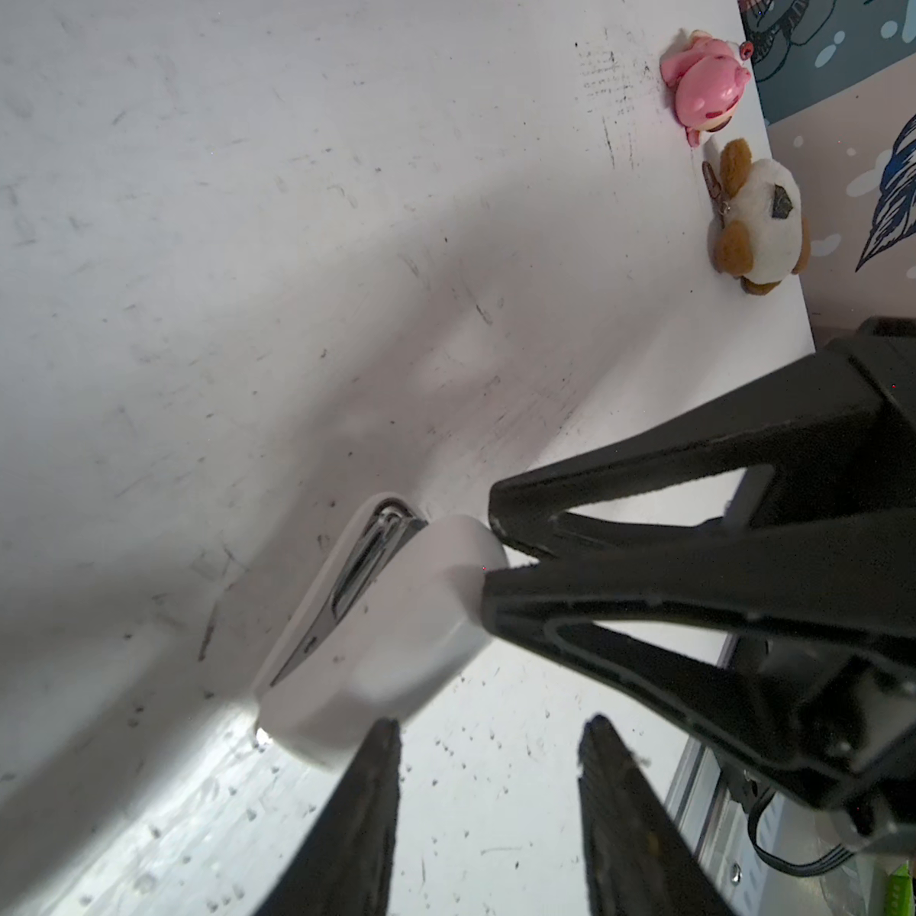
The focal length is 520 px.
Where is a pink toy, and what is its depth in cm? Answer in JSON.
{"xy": [703, 71], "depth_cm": 27.9}
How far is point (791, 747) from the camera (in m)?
0.097
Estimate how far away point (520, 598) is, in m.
0.095
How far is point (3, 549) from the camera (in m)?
0.092
